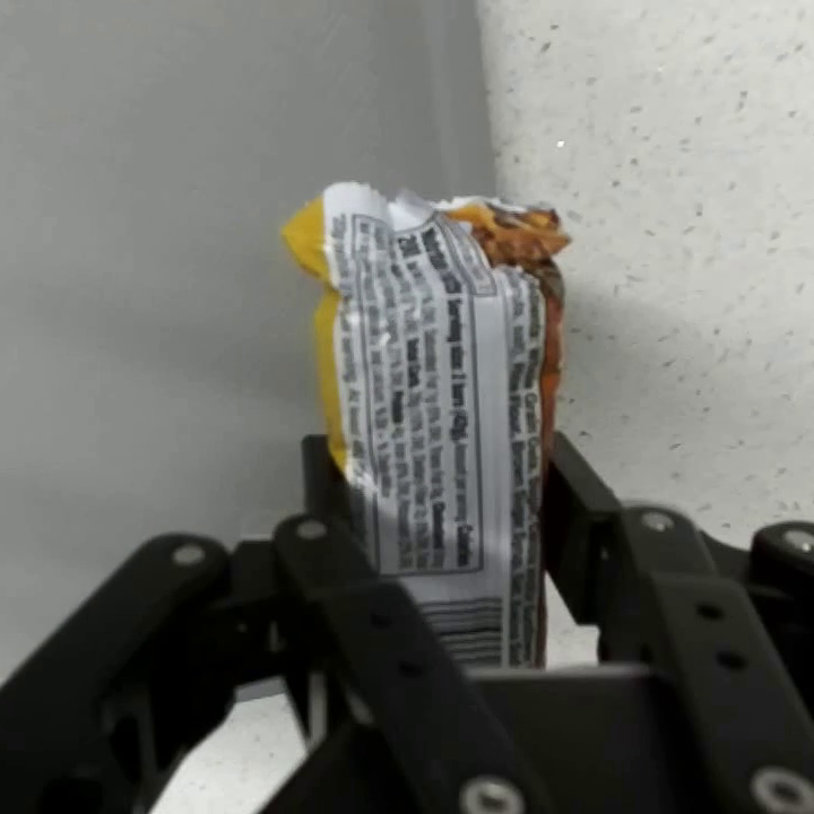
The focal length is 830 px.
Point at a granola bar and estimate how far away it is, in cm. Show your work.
Position in the image: (431, 339)
Endpoints: (325, 422), (554, 428)
Apparent size = √((554 - 325)² + (428 - 422)²) = 229 px
Physical size ≈ 4.0 cm
Distance = focal length · physical size / apparent size = 830 · 4.0 / 229 = 14.5 cm
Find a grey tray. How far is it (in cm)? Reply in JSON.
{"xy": [31, 295], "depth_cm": 23.1}
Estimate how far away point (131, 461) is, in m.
0.257
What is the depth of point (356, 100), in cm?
21.1
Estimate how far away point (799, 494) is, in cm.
27.6
